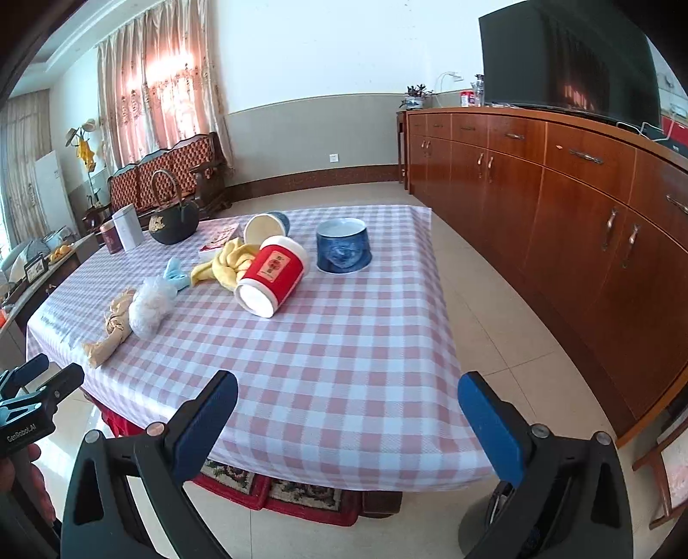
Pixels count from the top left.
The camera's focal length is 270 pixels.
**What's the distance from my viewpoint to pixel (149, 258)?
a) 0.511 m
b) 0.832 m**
a)

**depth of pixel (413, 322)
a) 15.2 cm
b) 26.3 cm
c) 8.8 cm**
b)

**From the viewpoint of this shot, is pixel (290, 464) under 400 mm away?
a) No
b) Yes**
b)

